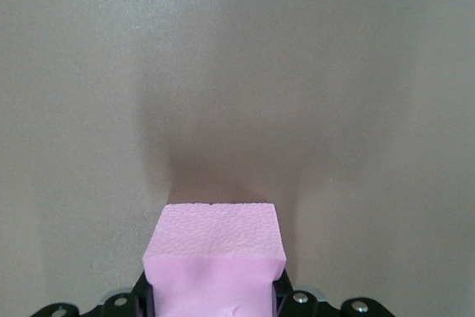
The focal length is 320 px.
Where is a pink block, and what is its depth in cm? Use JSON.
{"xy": [214, 258], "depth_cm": 12.6}
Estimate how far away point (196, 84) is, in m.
0.17
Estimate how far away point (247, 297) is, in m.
0.13
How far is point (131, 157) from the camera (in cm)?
17.5
